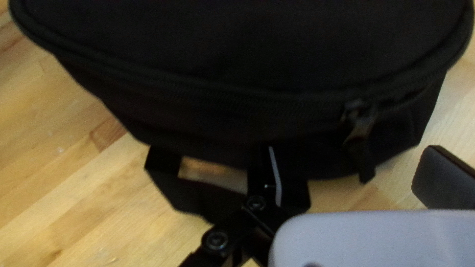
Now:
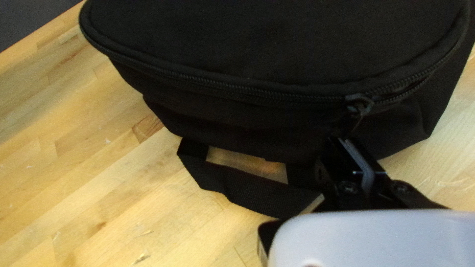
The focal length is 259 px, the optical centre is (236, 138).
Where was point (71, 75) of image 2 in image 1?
[11, 69]
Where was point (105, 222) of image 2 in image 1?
[60, 250]
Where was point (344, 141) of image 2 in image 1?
moved
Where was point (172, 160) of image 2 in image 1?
[139, 172]
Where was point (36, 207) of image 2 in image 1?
out of view
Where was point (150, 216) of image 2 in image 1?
[115, 240]
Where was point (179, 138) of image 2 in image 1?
[147, 146]
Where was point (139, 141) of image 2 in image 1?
[99, 149]
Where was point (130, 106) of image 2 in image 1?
[86, 107]
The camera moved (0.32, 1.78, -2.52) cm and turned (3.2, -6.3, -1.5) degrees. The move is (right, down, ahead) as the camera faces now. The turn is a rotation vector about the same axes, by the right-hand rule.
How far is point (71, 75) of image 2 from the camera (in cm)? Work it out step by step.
Match in image 1: (11, 69)
Lens distortion: small
Corrected for the turn = (11, 69) rotated by (-3.2, 6.3, 1.5) degrees = (61, 84)
Parallax in x = 61 - 71 = -10 px
Pixels from centre = 61 - 236 = -175 px
Depth = (focal length * move right - pixels from centre * move ahead) / parallax = (259 * 0.32 - (-175) * (-2.52)) / (-10) = (82.88 - 441) / (-10) = -358.12 / (-10) = 35.8 cm
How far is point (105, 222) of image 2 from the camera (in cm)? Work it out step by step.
Match in image 1: (60, 250)
Lens distortion: small
Corrected for the turn = (60, 250) rotated by (-3.2, 6.3, 1.5) degrees = (92, 255)
Parallax in y = 255 - 222 = 33 px
Pixels from centre = 255 - 138 = 117 px
Depth = (focal length * move down - pixels from centre * move ahead) / parallax = (259 * 1.78 - 117 * (-2.52)) / 33 = (461.02 - (-294.84)) / 33 = 755.86 / 33 = 22.9 cm
